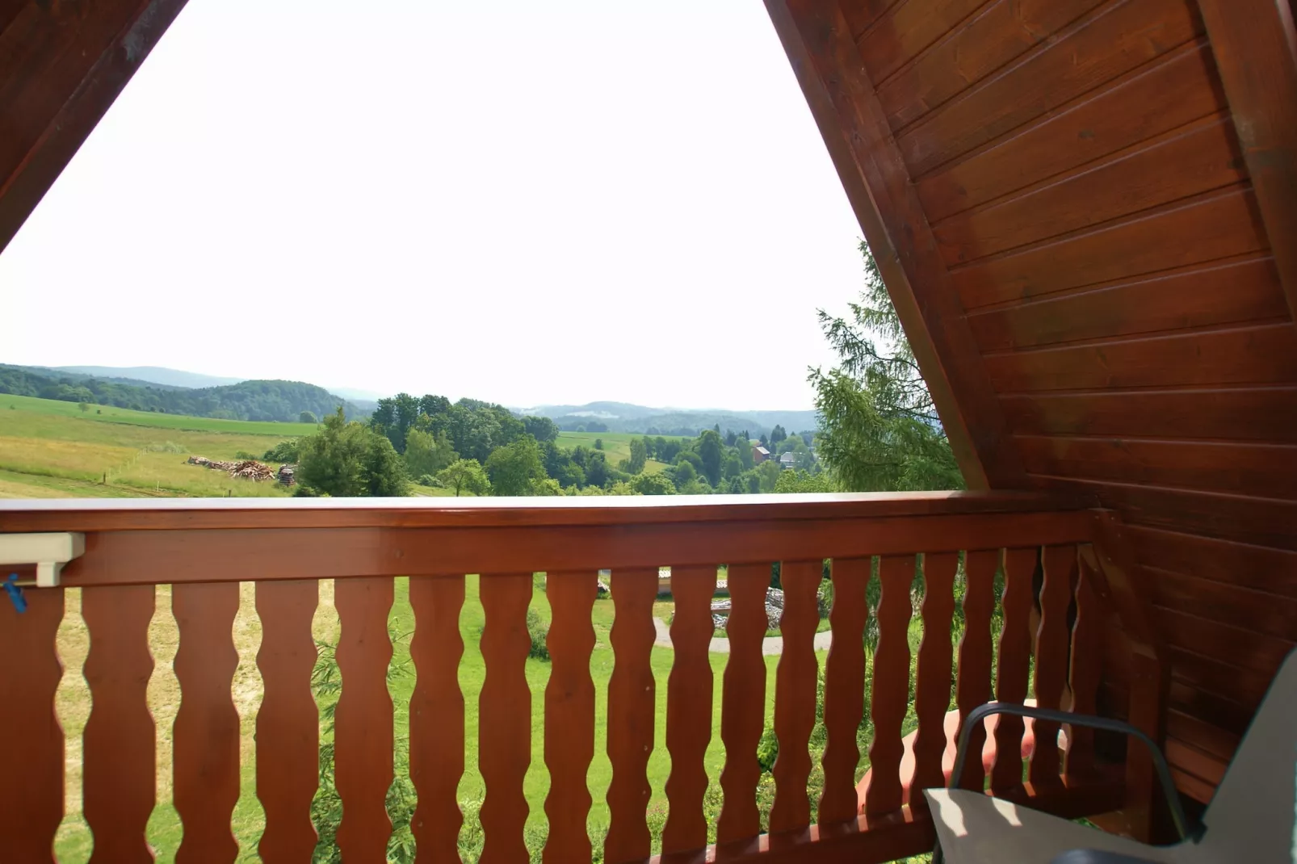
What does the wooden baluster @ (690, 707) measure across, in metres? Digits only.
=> 0.097
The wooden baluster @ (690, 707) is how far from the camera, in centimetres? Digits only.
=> 163.7
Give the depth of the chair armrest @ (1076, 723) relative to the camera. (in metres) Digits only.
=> 1.532
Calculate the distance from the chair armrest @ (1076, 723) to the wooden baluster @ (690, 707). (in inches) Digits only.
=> 31.4
